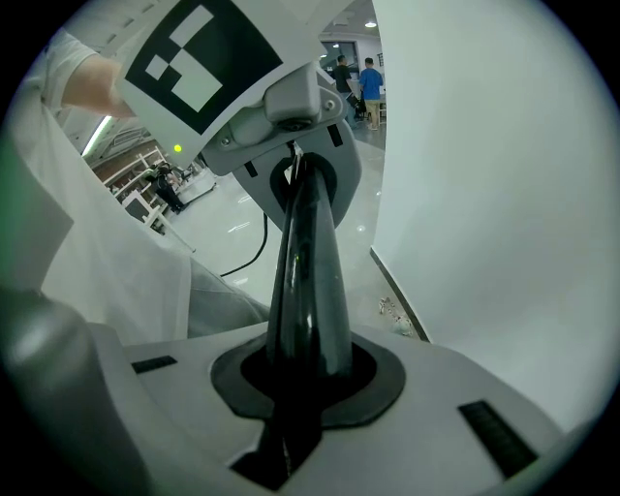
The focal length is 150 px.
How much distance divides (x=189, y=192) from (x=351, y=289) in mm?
4103

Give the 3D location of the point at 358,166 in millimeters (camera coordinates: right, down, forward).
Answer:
(38, -65, 106)

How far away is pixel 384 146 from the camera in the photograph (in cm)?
195.6

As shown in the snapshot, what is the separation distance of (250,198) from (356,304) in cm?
221.8

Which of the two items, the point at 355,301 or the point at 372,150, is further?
the point at 372,150

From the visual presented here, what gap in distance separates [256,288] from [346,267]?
0.79 m

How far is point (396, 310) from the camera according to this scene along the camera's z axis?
0.86m

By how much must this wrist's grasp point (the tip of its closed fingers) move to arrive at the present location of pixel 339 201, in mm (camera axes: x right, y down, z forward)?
(32, -94, 20)

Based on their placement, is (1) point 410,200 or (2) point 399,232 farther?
(2) point 399,232

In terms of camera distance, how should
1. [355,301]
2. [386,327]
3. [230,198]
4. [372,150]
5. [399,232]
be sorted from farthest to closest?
[230,198] → [372,150] → [355,301] → [386,327] → [399,232]

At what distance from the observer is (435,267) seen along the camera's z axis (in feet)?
1.69

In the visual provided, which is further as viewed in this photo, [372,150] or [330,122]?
[372,150]

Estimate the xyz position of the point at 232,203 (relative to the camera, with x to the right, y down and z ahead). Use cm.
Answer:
(-135.7, -74.1, 230.9)

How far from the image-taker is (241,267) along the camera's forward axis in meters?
1.37

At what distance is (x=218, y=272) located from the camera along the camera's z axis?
1402 mm

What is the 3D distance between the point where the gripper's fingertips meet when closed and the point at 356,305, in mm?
968

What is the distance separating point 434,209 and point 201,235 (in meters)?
2.60

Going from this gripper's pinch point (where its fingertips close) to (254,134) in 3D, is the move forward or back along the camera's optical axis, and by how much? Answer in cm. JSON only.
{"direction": "back", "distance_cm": 2.7}

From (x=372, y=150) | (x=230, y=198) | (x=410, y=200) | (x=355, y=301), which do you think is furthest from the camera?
(x=230, y=198)

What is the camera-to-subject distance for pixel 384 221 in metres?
0.82

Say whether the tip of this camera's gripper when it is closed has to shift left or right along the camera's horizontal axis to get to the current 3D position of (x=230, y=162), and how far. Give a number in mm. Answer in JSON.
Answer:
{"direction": "left", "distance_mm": 57}

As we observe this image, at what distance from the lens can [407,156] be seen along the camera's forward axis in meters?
0.46

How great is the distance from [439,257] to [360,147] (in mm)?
2692

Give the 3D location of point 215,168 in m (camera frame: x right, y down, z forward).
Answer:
(-0.079, -0.064, 0.099)

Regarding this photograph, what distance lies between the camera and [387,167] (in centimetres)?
59.4

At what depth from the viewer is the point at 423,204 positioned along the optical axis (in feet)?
1.57

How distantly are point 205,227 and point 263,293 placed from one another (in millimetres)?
1731
